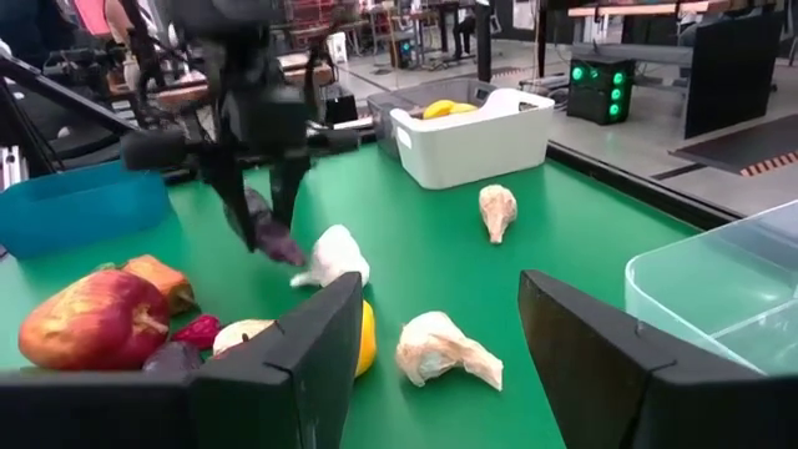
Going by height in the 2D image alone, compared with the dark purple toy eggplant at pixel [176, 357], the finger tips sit higher.
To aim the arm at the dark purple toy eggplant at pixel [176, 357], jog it 0.15 m left and 0.12 m down.
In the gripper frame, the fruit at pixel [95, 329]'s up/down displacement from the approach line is 0.10 m down.
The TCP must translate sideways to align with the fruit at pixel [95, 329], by 0.21 m left.
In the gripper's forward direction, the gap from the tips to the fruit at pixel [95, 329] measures 0.12 m.
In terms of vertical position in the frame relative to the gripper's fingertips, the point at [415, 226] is further up.
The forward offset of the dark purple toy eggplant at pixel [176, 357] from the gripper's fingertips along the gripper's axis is 0.11 m.
